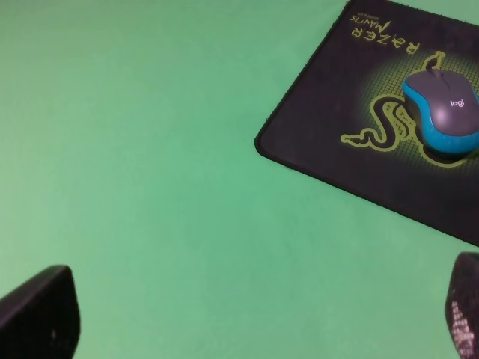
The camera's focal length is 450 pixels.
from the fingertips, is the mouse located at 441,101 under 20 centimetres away No
